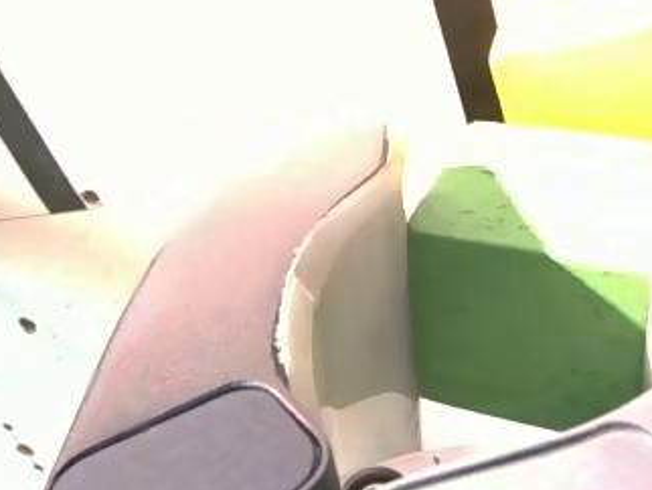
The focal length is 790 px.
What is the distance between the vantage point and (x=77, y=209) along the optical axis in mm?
345

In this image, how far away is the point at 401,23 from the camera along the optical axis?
0.809ft

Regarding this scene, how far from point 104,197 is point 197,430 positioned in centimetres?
27.7

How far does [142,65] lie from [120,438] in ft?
0.76

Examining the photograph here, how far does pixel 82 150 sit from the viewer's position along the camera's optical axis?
0.32 metres

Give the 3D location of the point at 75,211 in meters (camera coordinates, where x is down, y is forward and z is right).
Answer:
(-0.015, 0.346, -0.105)

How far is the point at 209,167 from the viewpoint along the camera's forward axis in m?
0.31

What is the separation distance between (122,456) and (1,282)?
348 mm

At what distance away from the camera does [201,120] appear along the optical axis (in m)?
0.30

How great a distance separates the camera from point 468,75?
251 millimetres

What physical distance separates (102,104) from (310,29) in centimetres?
9.3

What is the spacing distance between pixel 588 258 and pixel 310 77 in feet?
0.59

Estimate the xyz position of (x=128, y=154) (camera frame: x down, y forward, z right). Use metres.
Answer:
(-0.036, 0.317, -0.077)

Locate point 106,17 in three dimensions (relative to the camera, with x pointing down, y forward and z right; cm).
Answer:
(-7.9, 27.9, -7.6)

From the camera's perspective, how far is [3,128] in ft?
1.08

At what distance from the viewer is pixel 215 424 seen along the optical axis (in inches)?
2.86

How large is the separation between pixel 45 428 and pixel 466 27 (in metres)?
0.35

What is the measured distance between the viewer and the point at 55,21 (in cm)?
28.7
